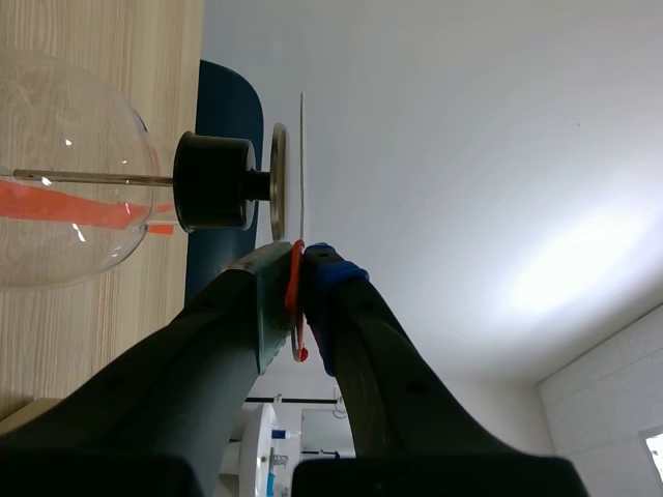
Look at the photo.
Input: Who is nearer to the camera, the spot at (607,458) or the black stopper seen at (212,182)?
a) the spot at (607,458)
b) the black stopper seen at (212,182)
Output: b)
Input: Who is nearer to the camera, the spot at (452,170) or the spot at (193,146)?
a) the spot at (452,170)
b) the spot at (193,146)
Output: b)
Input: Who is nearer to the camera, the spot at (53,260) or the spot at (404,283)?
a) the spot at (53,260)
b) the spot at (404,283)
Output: a)
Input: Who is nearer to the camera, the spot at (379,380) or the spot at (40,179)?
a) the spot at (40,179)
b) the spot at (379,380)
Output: b)
